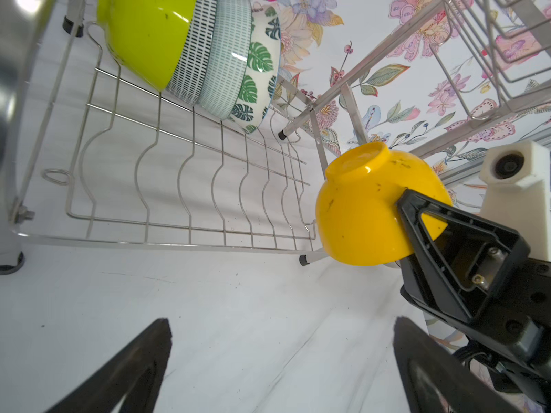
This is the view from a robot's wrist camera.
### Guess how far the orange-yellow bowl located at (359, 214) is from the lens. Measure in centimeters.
16.5

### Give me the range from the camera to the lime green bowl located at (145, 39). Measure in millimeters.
170

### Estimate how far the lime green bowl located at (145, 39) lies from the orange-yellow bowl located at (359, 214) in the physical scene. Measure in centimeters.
19.6

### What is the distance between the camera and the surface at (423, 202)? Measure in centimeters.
15.0

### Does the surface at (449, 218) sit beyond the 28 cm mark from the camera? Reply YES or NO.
NO

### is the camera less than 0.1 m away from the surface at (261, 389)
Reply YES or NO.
NO

